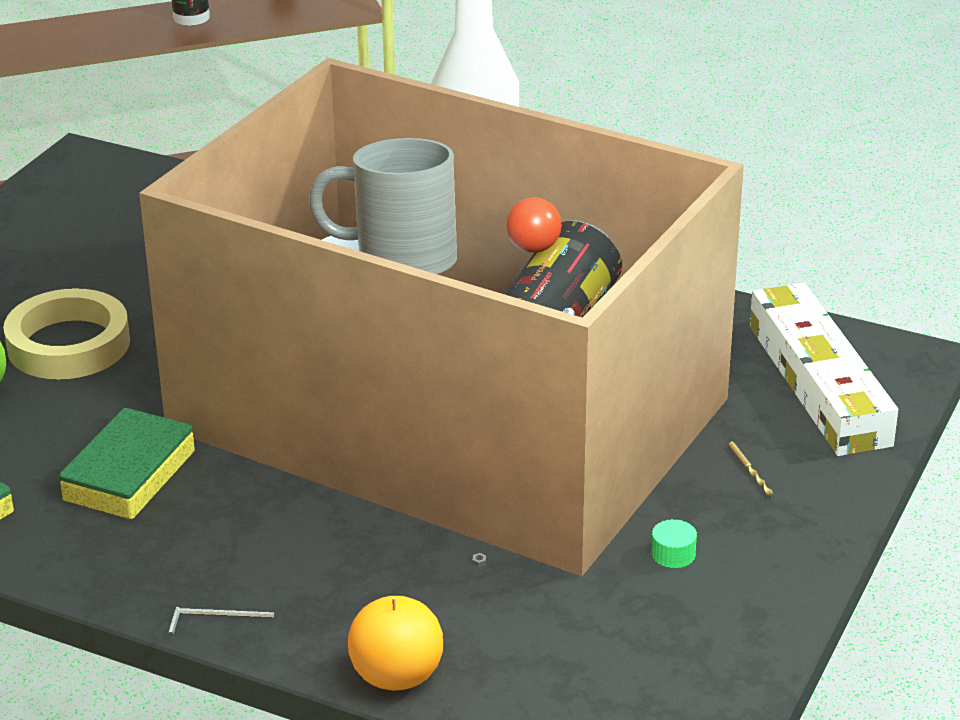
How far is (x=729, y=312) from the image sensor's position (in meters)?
1.723

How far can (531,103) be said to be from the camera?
357.6cm

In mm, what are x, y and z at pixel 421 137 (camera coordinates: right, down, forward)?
(-49, -185, 1793)

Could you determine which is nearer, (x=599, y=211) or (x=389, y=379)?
(x=389, y=379)

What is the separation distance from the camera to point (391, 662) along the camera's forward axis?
1.458 meters

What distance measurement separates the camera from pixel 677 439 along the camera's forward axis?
169.7cm

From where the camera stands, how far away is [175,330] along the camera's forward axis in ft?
5.525

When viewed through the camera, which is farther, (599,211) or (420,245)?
(599,211)

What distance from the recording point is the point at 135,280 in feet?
6.358

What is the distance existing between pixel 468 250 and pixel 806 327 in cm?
29.1

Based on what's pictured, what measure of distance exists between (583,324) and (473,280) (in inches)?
15.00

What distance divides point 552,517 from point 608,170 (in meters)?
0.301

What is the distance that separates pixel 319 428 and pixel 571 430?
0.229m

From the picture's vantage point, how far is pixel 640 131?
3.492m

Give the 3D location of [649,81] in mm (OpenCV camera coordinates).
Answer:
(286, -469, 3638)

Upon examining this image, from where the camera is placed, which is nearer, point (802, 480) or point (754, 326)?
point (802, 480)

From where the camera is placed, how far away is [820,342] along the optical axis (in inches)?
70.02
